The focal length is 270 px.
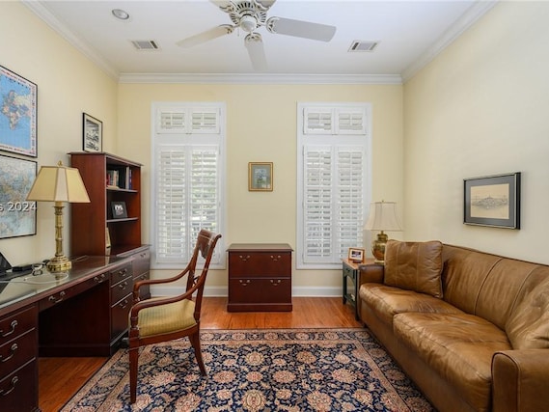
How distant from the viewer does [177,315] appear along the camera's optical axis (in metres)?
2.10

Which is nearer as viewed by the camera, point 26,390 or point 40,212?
point 26,390

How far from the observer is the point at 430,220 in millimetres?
3379

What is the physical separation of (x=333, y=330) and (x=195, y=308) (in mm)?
1585

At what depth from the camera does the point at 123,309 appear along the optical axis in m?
2.57

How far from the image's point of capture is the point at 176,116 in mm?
3814

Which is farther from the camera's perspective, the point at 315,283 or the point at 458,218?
the point at 315,283

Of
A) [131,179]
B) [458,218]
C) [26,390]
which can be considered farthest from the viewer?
[131,179]

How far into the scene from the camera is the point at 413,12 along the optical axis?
261 centimetres

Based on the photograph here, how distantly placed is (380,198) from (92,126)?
12.9 feet

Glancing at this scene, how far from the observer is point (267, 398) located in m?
1.91

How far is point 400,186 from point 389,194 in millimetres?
211

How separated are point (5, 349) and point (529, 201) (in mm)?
3539

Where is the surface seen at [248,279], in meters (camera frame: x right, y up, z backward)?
(-0.34, -0.92, -3.37)

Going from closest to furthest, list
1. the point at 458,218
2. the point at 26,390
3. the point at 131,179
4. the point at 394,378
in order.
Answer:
1. the point at 26,390
2. the point at 394,378
3. the point at 458,218
4. the point at 131,179

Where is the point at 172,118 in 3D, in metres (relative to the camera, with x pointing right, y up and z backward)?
(-1.48, 1.26, -3.81)

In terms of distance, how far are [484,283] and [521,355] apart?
1.09 metres

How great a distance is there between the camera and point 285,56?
3340mm

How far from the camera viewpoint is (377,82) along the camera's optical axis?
3961 millimetres

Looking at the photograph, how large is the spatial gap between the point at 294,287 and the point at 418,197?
2084 millimetres

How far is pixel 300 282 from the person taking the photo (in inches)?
156

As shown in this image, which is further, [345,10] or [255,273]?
[255,273]

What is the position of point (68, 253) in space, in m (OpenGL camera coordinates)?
(-2.18, -0.50, -2.74)
